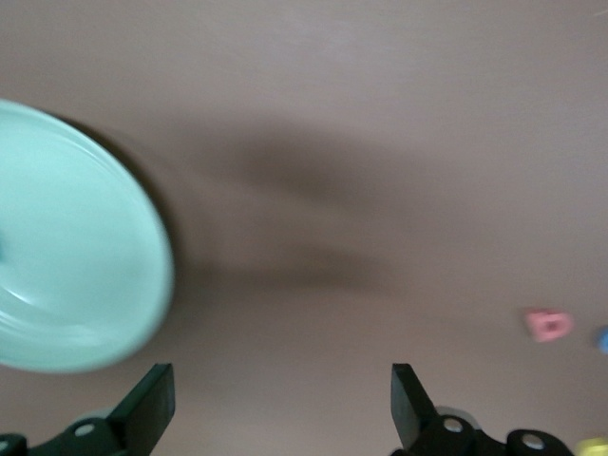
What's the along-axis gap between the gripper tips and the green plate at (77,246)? 10.7 centimetres
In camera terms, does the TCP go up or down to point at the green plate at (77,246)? up
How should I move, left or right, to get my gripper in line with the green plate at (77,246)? left
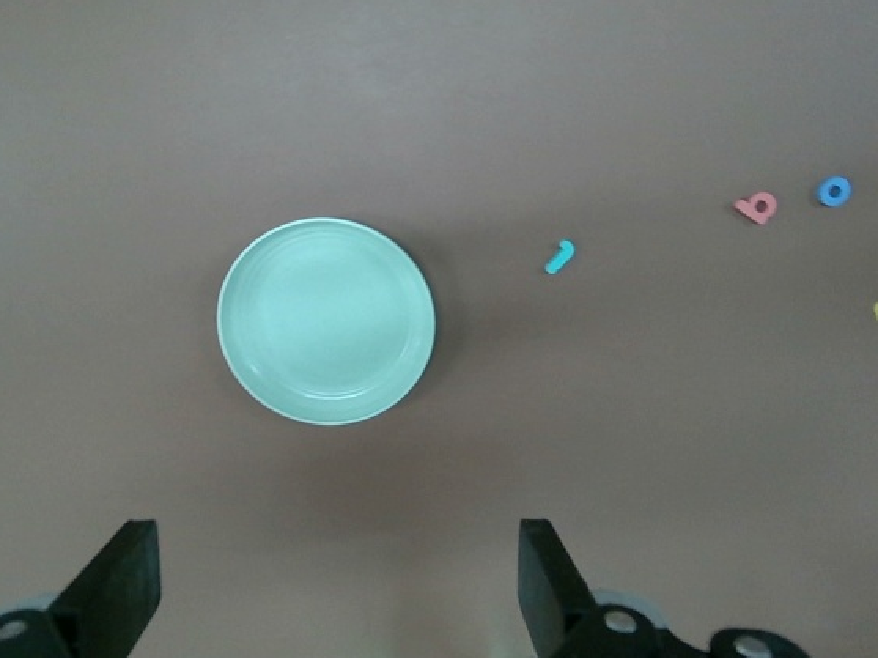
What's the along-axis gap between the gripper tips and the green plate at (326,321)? 41.1 centimetres
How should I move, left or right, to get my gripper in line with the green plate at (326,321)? left
